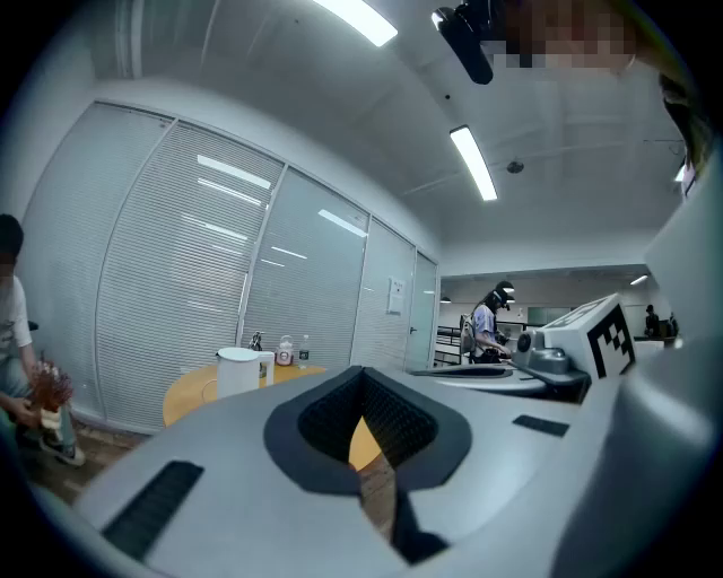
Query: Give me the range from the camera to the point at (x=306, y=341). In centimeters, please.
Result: 107.2
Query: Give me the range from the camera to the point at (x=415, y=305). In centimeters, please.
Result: 246.7
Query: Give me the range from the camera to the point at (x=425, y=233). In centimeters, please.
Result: 283.0
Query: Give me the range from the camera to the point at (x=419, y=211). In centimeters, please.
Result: 274.0
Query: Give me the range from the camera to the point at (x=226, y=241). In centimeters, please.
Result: 96.3
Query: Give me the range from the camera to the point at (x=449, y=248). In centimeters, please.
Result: 318.6
